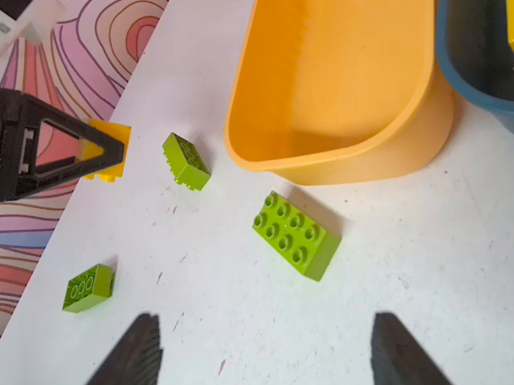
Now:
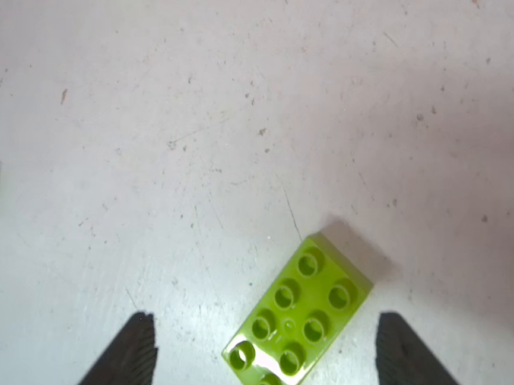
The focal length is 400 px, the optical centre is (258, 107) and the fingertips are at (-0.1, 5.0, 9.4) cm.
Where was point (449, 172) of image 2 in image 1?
out of view
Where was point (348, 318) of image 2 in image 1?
out of view
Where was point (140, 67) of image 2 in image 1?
[290, 372]
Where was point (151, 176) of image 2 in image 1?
out of view
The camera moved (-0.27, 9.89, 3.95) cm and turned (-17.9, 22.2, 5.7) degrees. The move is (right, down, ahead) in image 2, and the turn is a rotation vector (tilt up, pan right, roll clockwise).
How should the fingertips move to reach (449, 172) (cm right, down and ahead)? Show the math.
Same point in image 1: out of view, so can't triangulate
Estimated depth ≈ 16.7 cm
Right of the camera = (x - centre x) * depth / focal length = (449 - 258) * 16.7 / 400 = 8.0 cm
Down from the camera = (y - centre y) * depth / focal length = (172 - 107) * 16.7 / 400 = 2.7 cm
From the fingertips = (right, down, depth) - fingertips = (8.0, 2.7, 16.7) - (-0.1, 5.0, 9.4) = (8.1, -2.3, 7.3) cm
Between the fingers? no
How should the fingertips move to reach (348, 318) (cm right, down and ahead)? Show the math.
Same point in image 1: out of view, so can't triangulate
Estimated depth ≈ 15.5 cm
Right of the camera ≈ 3.5 cm
Down from the camera ≈ 7.7 cm
From the fingertips = (right, down, depth) - fingertips = (3.5, 7.7, 15.5) - (-0.1, 5.0, 9.4) = (3.6, 2.7, 6.1) cm
Between the fingers? no
